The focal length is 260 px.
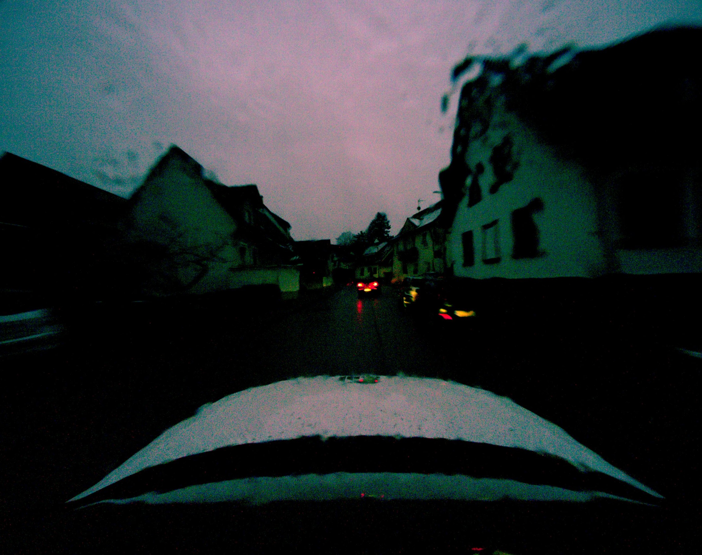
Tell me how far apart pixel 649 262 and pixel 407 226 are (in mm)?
30480

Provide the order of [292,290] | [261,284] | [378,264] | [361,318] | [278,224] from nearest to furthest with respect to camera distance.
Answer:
1. [361,318]
2. [261,284]
3. [292,290]
4. [278,224]
5. [378,264]

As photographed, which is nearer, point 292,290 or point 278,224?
point 292,290

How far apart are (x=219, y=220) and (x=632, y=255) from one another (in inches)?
718

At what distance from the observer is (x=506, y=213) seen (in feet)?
31.6

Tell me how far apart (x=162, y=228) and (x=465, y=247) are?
1784 centimetres

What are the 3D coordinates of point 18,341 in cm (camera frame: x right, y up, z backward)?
(-510, -98, -397)

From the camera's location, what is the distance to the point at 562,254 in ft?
23.2

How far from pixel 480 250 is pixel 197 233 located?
52.4 ft

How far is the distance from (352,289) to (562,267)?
1434 centimetres

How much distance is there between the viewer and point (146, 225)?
1614cm

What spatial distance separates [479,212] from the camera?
1172cm

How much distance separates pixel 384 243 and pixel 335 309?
46.0 metres

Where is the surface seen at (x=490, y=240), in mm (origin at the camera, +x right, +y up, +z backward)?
(5574, 1427, -10847)

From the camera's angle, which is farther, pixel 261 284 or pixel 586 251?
pixel 261 284

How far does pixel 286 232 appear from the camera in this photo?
34.1 metres

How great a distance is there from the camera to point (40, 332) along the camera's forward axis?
4.25m

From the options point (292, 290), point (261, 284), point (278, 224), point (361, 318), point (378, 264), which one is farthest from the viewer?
point (378, 264)

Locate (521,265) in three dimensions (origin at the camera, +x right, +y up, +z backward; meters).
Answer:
(5.57, 0.34, -8.82)

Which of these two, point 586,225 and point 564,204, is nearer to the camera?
point 586,225

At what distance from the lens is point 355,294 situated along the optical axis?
19.8 meters

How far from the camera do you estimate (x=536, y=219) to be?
7981 millimetres

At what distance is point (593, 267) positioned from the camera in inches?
245
